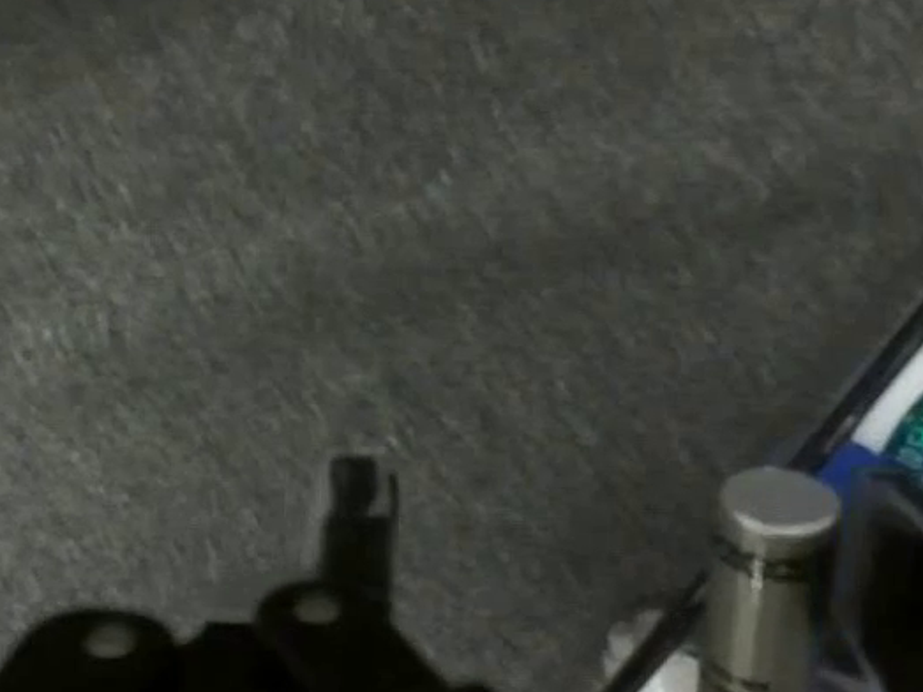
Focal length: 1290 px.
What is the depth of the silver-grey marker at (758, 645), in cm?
16.1
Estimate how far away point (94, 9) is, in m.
0.230
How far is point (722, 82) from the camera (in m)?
0.221
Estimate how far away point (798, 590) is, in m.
0.159
